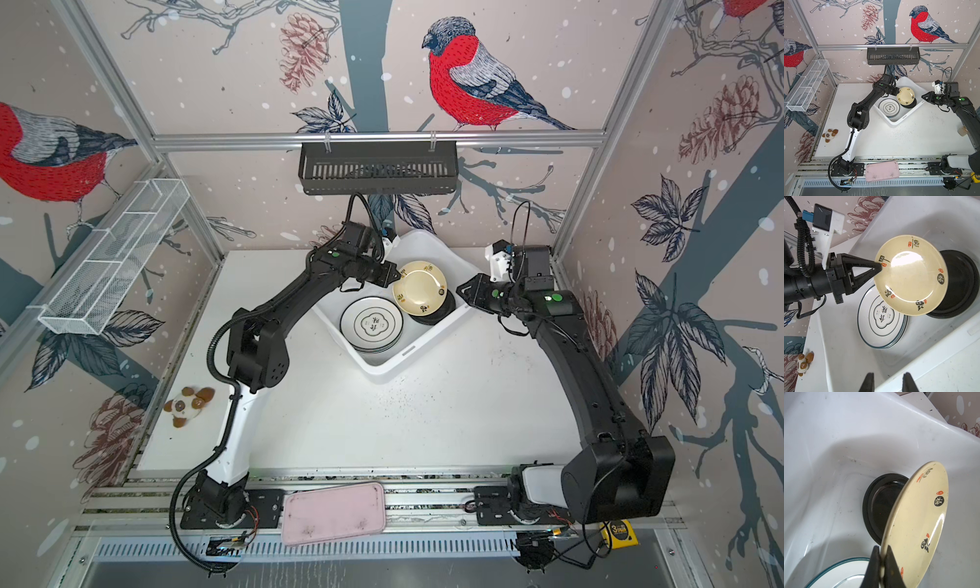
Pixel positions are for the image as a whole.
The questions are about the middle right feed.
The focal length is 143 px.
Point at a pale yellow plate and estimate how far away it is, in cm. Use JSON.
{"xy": [912, 280], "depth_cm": 28.9}
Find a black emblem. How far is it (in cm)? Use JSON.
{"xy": [883, 317], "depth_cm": 41.3}
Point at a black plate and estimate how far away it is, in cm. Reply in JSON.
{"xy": [960, 287], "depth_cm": 31.0}
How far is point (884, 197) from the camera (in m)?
0.472
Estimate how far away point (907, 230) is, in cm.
38.4
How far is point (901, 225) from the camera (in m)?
0.369
